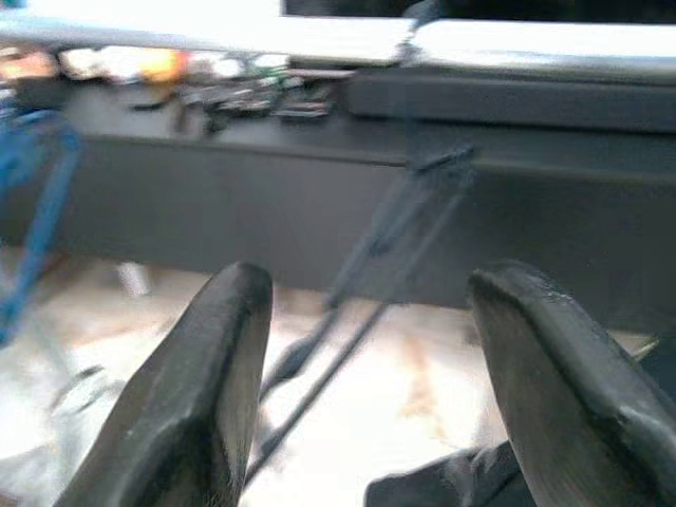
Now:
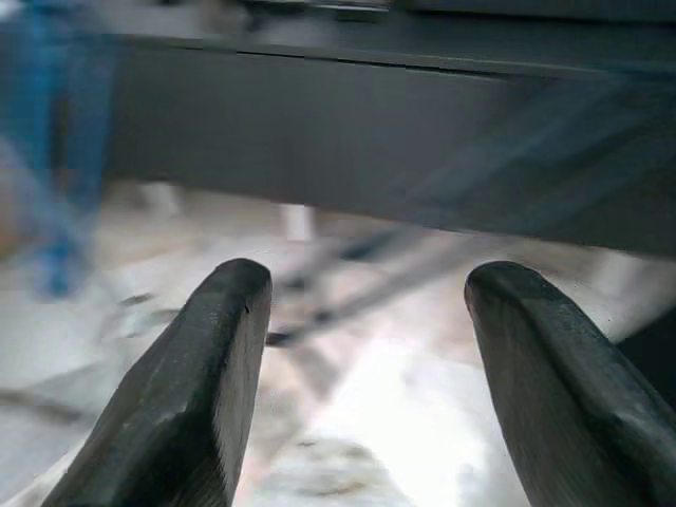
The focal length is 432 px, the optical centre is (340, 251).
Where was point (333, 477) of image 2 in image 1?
out of view
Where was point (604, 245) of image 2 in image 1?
hidden
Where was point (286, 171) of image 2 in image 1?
[243, 251]
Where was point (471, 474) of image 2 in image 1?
out of view
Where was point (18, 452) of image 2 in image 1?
out of view
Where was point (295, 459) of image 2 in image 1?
out of view
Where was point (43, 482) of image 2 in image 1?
out of view
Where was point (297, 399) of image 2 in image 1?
hidden
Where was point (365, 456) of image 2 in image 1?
out of view
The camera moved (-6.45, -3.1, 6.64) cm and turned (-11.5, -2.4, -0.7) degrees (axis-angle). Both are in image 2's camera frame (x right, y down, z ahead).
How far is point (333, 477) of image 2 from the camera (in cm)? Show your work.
In image 1: out of view, so can't triangulate
Estimated depth ~ 77.8 cm
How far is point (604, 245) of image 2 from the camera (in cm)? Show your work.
In image 1: hidden, so can't triangulate
Estimated depth ~ 81.8 cm
